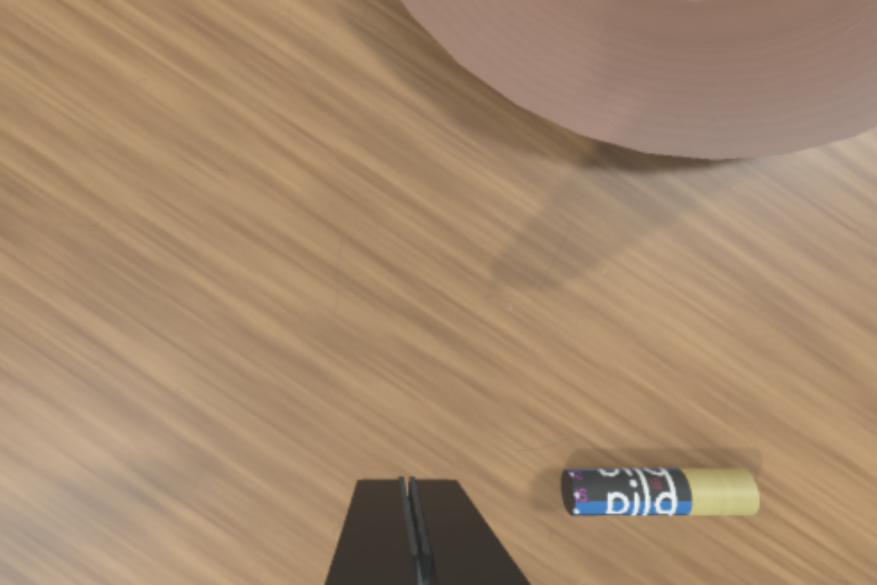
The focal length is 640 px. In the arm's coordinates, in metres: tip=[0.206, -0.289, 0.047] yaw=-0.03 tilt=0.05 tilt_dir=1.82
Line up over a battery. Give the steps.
Battery: pixel (660, 491)
Spot straight below the gripper: (390, 396)
Offset right in the image ≈ 0.063 m
Offset up in the image ≈ -0.018 m
Image right, in the arm's axes = (cos(yaw), sin(yaw)) = (cos(-0.03), sin(-0.03)) = (1.000, -0.030)
Image up, in the arm's axes = (-sin(yaw), cos(yaw)) = (0.030, 1.000)
Move = offset right × image right + offset up × image up = 0.063 × (1.000, -0.030) + (-0.018) × (0.030, 1.000) = (0.062, -0.020) m
Goal = tip + move = (0.206, -0.289) + (0.062, -0.020) = (0.268, -0.309) m
Length of the move = √(0.062² + (-0.020)²) = 0.065 m
Already lined up (within 0.02 m)? 0.065 ≥ 0.02, so no
